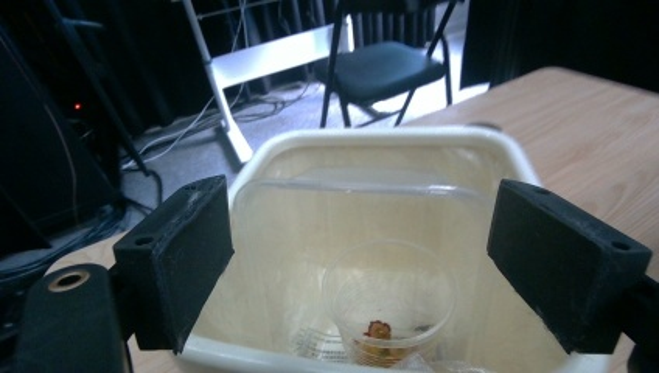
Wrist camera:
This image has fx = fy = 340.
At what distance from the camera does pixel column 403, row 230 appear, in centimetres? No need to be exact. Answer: 23
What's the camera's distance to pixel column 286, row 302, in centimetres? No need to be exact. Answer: 25
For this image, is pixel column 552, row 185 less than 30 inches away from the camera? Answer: Yes
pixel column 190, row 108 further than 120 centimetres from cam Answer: Yes
